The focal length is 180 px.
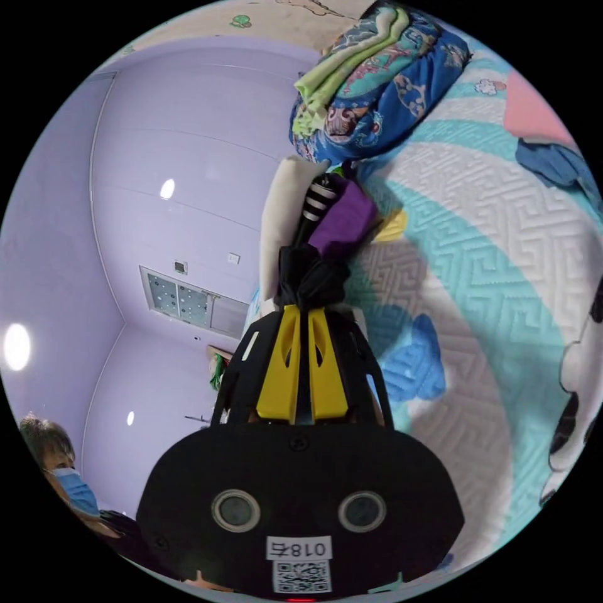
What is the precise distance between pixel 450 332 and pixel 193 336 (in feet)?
10.054

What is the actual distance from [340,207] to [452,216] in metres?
0.164

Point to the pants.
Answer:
(311, 276)

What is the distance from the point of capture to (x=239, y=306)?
1956 millimetres

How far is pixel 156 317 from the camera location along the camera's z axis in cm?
216.0

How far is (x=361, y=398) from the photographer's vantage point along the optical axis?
0.208 feet

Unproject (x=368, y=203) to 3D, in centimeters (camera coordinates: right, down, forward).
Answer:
(8.5, -13.7, 20.2)

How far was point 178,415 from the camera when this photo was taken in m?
2.036

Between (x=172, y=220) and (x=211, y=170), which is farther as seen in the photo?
(x=172, y=220)

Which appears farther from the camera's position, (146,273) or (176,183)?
(146,273)

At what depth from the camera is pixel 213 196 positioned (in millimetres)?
1052

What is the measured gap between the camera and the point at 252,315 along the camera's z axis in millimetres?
1401

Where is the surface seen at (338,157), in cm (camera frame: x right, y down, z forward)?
(9.0, -38.5, 35.5)

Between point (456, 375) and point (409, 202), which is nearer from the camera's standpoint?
point (456, 375)

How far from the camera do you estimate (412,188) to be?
0.181 meters

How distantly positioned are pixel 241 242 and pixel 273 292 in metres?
1.150

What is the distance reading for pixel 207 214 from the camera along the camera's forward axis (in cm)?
114.7

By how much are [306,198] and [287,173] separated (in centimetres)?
5.4

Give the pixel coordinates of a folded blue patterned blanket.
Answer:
(377,82)
